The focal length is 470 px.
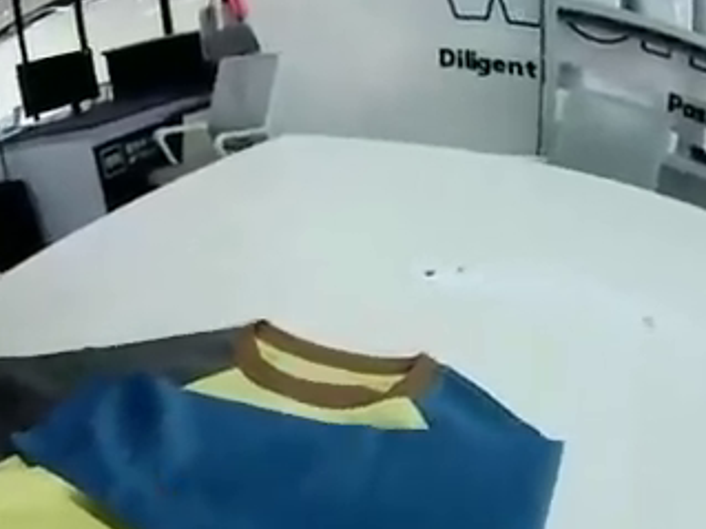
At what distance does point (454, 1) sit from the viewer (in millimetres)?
2220

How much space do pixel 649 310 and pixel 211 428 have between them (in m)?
0.425

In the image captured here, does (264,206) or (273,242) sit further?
(264,206)

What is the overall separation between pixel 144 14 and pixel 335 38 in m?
1.938

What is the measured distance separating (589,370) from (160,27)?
156.03 inches

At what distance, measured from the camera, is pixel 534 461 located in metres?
0.241

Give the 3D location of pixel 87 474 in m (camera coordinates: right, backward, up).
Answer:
(-0.140, -0.202, -0.111)

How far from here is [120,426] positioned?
238 millimetres

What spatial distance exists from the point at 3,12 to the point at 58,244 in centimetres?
525.7

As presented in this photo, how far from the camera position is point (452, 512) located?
0.208 meters

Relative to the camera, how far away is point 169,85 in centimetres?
300.0

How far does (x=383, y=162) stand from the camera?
0.837 metres

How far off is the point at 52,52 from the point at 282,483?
16.491 ft

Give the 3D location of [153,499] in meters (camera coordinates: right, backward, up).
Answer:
(-0.097, -0.197, -0.117)

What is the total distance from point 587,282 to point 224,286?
372 mm

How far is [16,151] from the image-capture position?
1891 millimetres

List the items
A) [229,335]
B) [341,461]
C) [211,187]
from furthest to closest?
[211,187], [229,335], [341,461]

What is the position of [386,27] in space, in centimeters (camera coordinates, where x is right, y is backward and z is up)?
(24.6, -238.4, 132.5)

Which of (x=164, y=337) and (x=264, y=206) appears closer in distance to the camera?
(x=164, y=337)

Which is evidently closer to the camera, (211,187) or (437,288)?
(437,288)

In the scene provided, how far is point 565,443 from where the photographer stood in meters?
0.258

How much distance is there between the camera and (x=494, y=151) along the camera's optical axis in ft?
8.224

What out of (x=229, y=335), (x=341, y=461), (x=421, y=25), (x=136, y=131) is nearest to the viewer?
(x=341, y=461)
